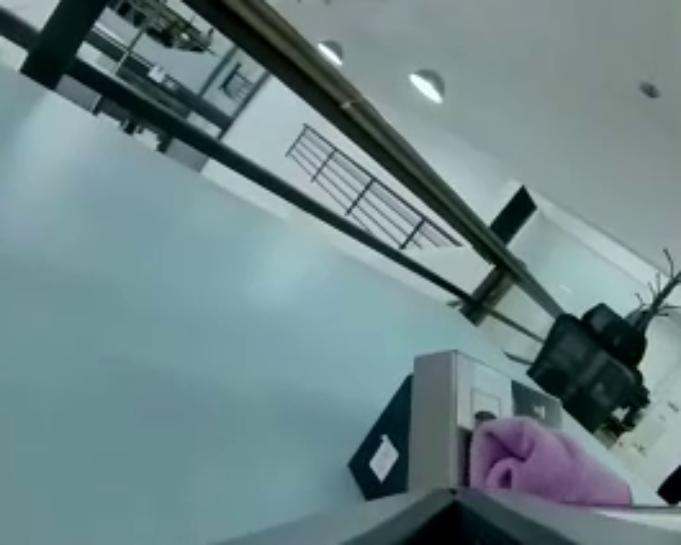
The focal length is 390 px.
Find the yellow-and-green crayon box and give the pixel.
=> Not in frame
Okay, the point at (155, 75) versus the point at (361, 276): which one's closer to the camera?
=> The point at (361, 276)
